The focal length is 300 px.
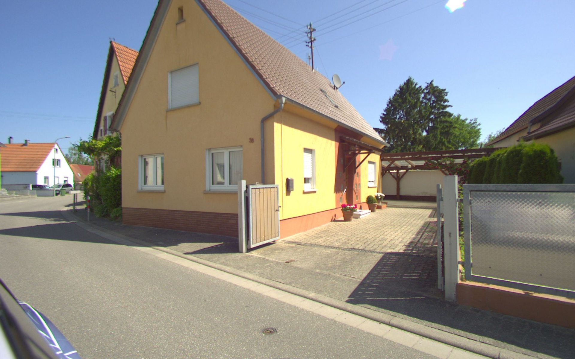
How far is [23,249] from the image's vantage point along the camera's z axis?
7.31m

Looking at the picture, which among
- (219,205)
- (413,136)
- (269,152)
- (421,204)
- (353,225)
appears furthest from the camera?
(413,136)

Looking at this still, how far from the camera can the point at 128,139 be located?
36.3 ft

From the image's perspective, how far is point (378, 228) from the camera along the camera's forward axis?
31.7 feet

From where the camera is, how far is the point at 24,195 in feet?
113

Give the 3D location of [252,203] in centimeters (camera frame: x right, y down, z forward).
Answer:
(-67, 54, 654)

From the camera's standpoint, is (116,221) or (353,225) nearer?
(353,225)

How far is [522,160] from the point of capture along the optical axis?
705cm

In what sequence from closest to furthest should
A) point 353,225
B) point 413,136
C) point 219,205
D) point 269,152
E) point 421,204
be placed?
point 269,152
point 219,205
point 353,225
point 421,204
point 413,136

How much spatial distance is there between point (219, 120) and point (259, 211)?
329cm

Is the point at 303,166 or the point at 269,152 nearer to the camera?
the point at 269,152

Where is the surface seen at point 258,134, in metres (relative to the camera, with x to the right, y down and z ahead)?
(-0.66, -1.14, 7.91)

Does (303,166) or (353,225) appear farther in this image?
(353,225)

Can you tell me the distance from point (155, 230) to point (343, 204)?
22.8 feet

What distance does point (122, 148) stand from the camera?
12529 millimetres

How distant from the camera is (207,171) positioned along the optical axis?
9021mm

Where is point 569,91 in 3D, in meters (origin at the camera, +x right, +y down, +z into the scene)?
(10.91, -3.24, 11.40)

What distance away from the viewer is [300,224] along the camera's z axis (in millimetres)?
8632

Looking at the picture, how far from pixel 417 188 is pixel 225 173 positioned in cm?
1596

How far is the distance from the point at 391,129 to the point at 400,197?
27696mm

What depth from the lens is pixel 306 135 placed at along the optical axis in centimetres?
908

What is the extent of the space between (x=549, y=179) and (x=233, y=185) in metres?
7.66

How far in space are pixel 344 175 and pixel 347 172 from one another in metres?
0.43
